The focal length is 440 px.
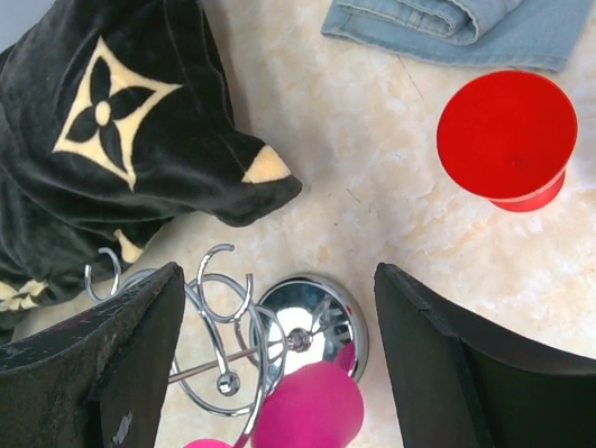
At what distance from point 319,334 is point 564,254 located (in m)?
0.25

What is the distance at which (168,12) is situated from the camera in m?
0.47

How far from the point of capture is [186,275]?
616mm

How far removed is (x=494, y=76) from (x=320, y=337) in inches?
12.53

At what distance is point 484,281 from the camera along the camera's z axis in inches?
16.97

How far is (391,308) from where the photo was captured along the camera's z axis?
0.423 ft

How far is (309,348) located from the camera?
495 mm

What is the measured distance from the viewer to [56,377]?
0.215 feet

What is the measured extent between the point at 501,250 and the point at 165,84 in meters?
0.37

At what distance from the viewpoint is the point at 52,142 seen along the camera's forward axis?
46.3 cm

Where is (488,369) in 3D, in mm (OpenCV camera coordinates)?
(30, 23, 69)

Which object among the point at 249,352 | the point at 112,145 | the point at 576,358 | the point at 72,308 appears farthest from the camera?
the point at 72,308

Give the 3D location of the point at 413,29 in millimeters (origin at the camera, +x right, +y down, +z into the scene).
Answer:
(125, -210, 469)

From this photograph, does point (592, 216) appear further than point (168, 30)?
No

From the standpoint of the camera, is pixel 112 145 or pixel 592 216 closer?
pixel 592 216

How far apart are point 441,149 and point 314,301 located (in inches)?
10.02

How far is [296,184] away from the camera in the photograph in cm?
45.7

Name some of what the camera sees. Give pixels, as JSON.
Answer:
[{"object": "red plastic wine glass", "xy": [506, 138]}]
